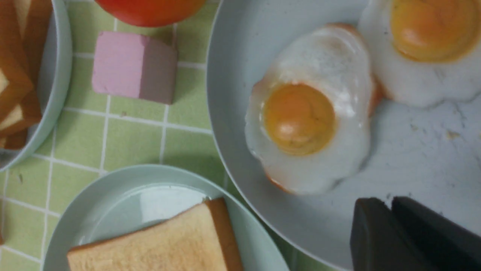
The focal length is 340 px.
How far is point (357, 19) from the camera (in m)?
0.175
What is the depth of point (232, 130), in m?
0.198
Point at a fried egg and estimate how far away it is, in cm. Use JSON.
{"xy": [313, 96], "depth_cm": 17.9}
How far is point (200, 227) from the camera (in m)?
0.193
